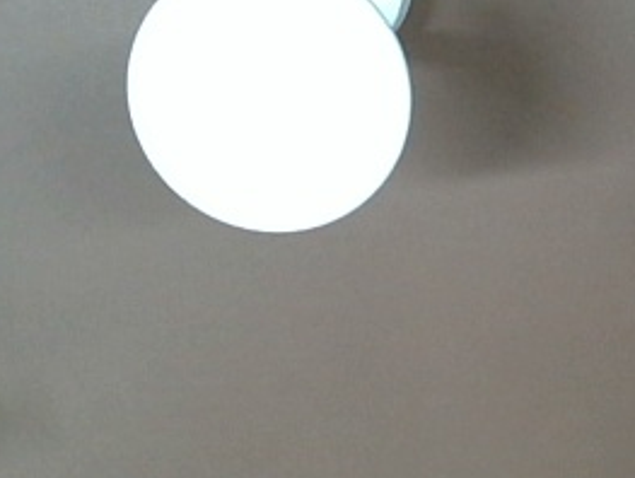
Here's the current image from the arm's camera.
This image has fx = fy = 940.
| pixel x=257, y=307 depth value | 0.689m |
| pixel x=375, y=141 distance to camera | 0.394m |
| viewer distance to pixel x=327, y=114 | 0.395m |
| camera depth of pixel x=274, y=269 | 0.677m |
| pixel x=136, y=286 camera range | 0.707m |
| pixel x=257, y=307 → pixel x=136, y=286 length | 0.088m |
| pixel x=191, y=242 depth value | 0.686m |
